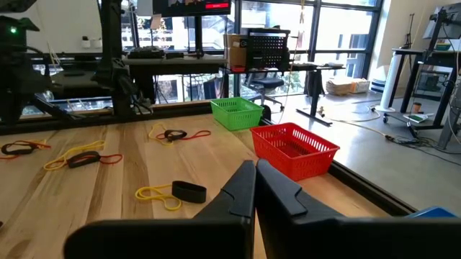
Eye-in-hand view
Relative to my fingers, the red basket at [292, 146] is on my right.
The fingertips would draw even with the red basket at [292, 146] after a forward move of 0.38 metres.
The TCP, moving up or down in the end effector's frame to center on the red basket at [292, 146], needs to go 0.16 metres down.
